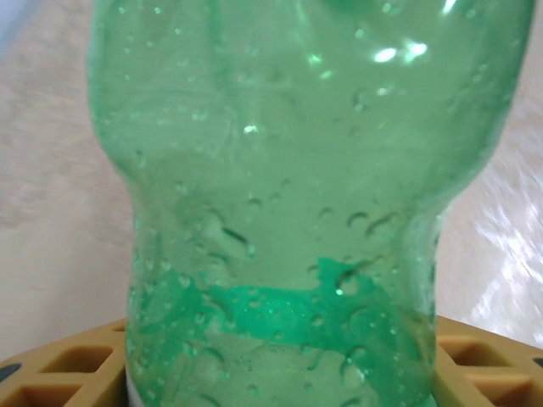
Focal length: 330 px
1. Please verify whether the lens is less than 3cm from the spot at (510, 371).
No.
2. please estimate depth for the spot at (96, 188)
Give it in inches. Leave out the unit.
13.2
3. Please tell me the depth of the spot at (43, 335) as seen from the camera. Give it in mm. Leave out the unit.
292
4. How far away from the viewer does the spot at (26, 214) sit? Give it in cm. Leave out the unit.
34.1
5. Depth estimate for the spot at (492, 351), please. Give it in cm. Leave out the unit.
6.4
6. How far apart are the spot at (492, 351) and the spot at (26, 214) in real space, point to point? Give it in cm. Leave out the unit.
40.5
